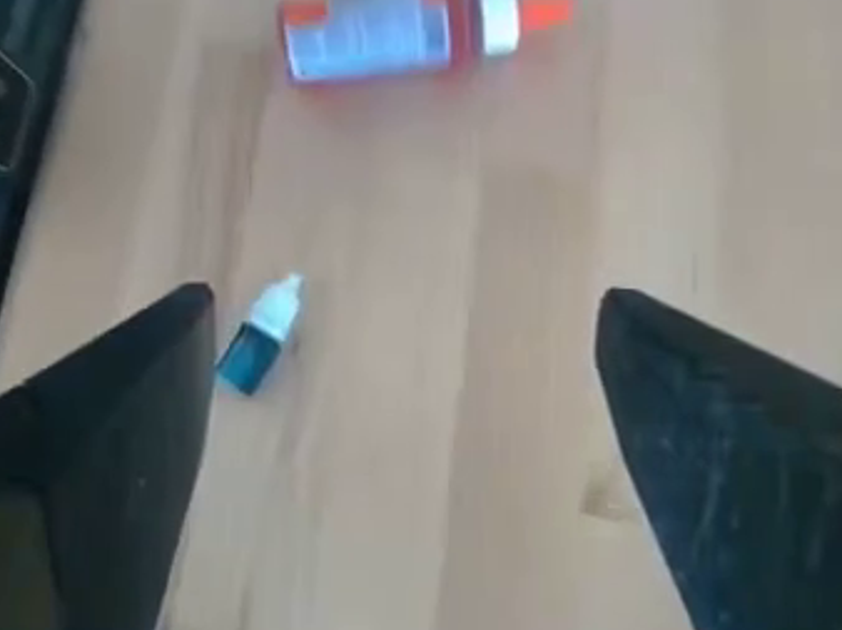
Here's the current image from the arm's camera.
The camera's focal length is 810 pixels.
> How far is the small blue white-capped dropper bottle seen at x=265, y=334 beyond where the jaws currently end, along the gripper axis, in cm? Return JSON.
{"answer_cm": 16.9}
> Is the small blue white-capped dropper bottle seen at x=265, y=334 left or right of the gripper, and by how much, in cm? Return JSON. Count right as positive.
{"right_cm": -3.4}
